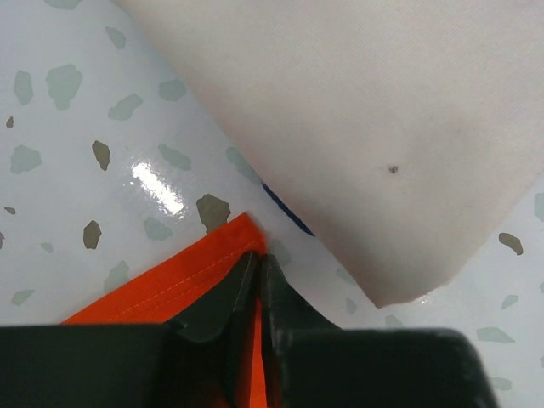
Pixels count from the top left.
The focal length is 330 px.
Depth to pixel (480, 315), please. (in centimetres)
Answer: 15.5 centimetres
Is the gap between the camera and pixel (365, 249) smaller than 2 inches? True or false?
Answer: False
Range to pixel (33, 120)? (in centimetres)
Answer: 14.4 centimetres
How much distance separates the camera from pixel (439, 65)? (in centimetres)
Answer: 7.5 centimetres
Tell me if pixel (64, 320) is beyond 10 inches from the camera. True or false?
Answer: False
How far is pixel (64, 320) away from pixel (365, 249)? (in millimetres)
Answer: 158 millimetres
